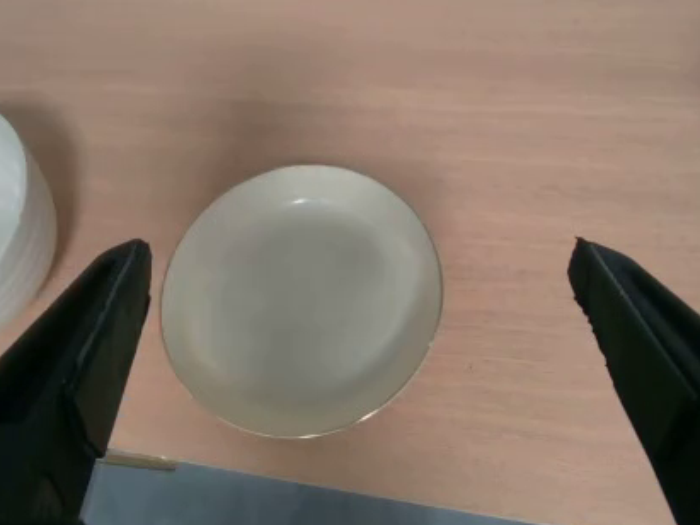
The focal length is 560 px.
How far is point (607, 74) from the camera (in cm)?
33.8
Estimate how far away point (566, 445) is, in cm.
26.6
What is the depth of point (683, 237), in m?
0.295
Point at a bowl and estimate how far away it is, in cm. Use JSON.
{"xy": [304, 282], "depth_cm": 32.1}
